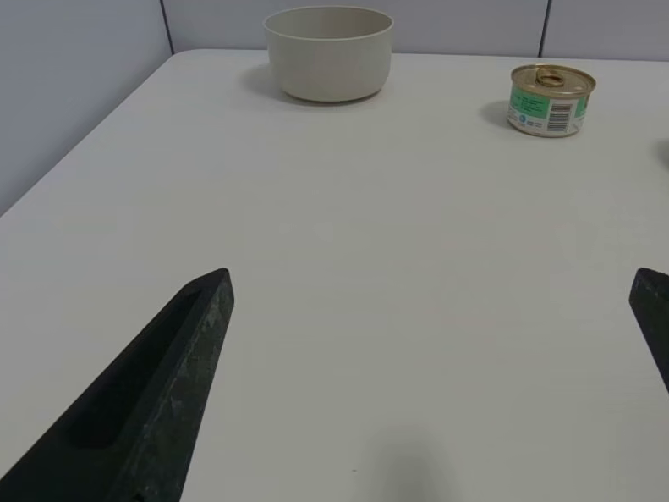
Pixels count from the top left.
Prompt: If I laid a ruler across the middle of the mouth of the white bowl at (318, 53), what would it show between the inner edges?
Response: ~10.5 cm.

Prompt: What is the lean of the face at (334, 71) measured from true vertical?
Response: ~10°.

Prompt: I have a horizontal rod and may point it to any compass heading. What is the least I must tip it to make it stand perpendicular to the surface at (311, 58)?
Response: ~8°.

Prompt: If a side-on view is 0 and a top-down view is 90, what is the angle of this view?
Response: ~35°.

